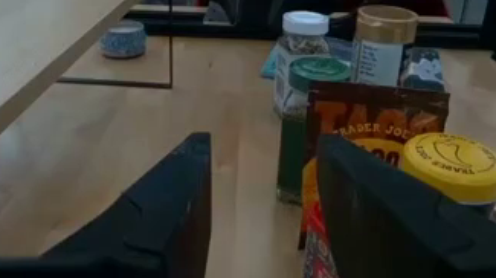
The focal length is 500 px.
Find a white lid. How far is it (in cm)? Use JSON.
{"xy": [307, 23], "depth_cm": 46.9}
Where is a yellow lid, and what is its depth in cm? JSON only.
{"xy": [450, 161], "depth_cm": 23.9}
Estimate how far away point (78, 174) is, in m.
0.411
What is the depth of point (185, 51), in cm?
70.3
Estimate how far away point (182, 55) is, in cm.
68.9
